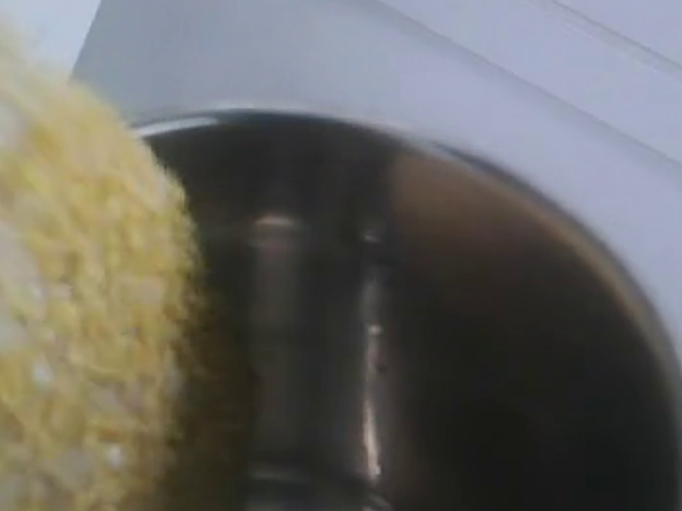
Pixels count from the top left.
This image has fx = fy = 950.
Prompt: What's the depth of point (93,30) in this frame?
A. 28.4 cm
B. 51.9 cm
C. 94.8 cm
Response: C. 94.8 cm

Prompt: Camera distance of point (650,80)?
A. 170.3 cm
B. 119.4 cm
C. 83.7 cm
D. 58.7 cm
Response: C. 83.7 cm

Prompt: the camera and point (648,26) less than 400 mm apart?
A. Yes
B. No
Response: B. No

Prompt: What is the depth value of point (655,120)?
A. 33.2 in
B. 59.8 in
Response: A. 33.2 in

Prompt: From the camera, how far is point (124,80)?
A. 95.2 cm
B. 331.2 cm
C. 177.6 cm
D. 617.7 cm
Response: A. 95.2 cm

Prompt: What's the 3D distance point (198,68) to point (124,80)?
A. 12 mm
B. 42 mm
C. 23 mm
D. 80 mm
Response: D. 80 mm

